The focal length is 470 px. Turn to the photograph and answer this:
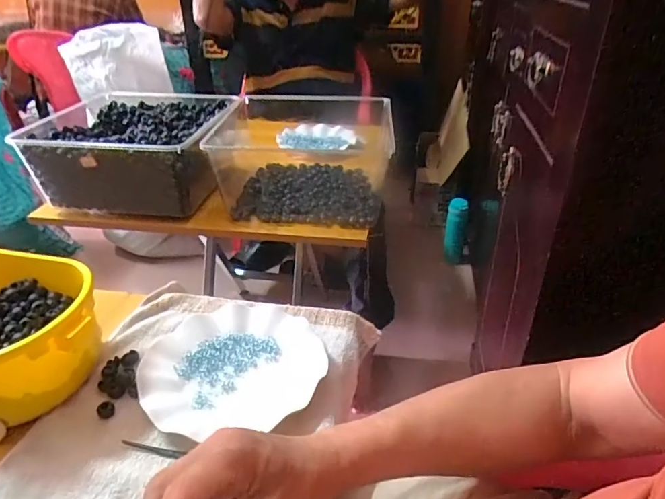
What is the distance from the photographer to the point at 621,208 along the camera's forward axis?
55.5cm

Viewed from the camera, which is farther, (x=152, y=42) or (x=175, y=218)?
(x=152, y=42)

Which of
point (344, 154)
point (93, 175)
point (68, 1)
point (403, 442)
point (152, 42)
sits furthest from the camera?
point (68, 1)

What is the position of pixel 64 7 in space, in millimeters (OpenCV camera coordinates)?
(-954, -864, 1728)

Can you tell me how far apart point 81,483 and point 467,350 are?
101.1 cm

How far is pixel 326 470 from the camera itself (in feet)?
1.09

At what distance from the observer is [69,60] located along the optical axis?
137.2cm

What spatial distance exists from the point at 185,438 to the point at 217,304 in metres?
0.20

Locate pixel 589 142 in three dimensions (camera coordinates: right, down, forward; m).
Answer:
(0.287, -0.120, 0.519)

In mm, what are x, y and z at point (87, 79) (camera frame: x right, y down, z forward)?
(-695, -484, 1371)

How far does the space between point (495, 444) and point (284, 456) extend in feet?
0.59

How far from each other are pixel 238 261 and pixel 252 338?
992 millimetres

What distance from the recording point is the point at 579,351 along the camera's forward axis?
611 mm

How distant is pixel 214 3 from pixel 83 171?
2.342ft

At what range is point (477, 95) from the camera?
141.5 centimetres

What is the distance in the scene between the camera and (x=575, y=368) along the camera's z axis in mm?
406

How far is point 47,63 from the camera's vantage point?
70.12 inches

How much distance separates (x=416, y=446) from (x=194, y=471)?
0.17m

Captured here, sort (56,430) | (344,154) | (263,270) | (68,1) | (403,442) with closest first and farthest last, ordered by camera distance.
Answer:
(403,442)
(56,430)
(344,154)
(263,270)
(68,1)

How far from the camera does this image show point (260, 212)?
82.2 centimetres

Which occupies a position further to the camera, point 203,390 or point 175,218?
point 175,218

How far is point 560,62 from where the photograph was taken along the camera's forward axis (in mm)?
622

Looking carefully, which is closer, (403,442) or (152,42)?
(403,442)
